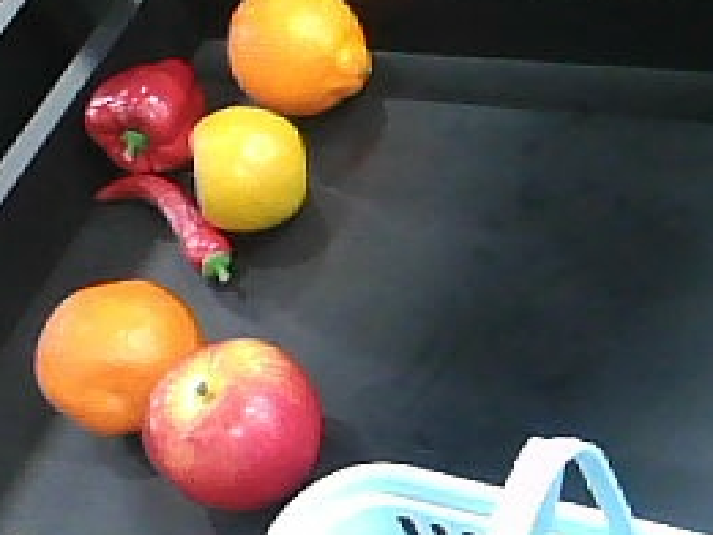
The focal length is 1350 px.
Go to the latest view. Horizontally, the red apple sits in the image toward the left.
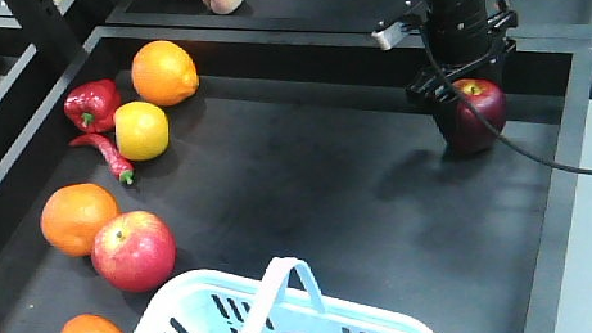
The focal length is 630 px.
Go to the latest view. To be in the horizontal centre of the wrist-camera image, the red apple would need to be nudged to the right.
